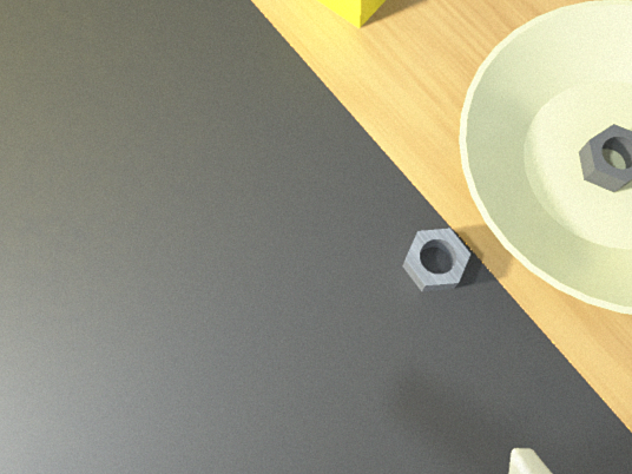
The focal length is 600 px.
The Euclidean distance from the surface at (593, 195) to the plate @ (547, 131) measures 38 millimeters.
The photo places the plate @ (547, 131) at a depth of 295 millimeters.
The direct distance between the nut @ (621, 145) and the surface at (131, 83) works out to 251 millimeters.
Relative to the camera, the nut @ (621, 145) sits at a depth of 284 millimeters.
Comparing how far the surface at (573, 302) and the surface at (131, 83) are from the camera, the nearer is the surface at (573, 302).
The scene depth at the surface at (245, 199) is 298 millimeters.
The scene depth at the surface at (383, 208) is 293 millimeters.
